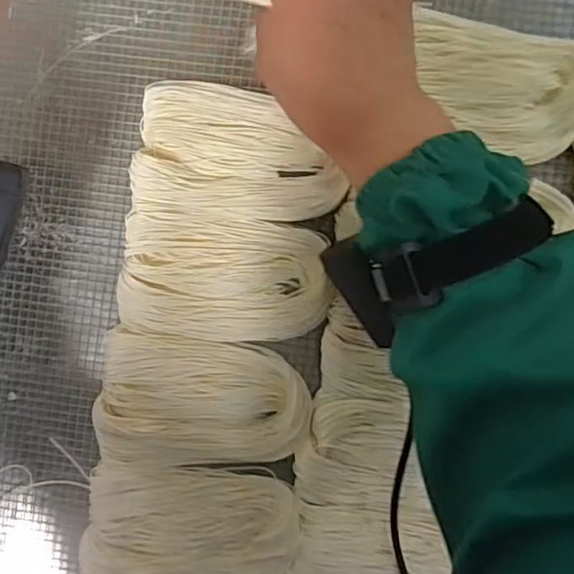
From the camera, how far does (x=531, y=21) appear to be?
433mm

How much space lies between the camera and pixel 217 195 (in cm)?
39.1

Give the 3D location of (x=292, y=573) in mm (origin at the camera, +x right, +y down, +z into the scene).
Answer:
(-1, 199, 418)

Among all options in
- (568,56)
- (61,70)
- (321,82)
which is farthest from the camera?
(568,56)

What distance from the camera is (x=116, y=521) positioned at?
39.2cm

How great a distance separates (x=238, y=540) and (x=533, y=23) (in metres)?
0.40

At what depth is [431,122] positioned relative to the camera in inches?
12.84

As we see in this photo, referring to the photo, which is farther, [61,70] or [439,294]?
[61,70]

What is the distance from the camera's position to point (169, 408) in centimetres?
39.6

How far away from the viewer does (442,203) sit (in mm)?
298

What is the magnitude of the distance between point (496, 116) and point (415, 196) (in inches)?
6.07

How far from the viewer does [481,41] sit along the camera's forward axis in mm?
414

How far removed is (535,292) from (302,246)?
0.506 ft

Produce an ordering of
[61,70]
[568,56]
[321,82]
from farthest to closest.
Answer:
[568,56] → [61,70] → [321,82]

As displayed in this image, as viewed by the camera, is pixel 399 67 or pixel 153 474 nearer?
pixel 399 67

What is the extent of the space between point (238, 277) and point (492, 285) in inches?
6.11

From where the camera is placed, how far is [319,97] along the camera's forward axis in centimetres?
32.5

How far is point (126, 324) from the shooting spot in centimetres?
39.5

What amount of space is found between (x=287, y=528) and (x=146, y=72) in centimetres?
33.0

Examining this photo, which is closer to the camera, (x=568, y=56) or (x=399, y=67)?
(x=399, y=67)

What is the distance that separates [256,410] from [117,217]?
165 millimetres

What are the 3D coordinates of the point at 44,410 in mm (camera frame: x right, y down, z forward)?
(-176, 90, 395)

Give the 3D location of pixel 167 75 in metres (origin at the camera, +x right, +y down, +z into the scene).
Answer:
(-0.085, -0.147, 0.398)
